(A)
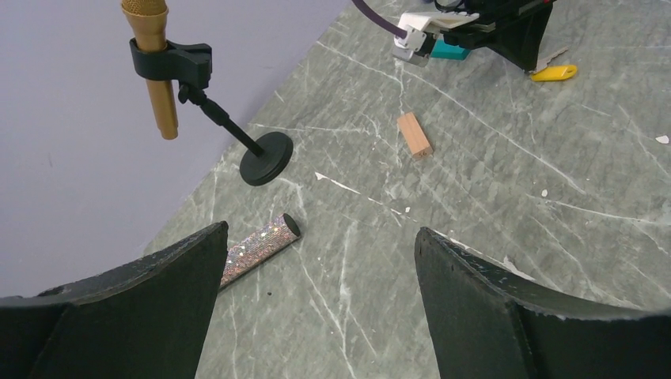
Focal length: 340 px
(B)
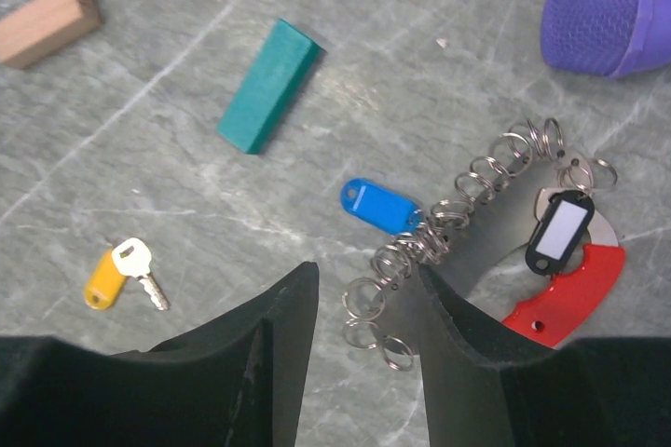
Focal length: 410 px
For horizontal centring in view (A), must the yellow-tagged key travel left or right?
left
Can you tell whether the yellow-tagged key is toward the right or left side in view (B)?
left
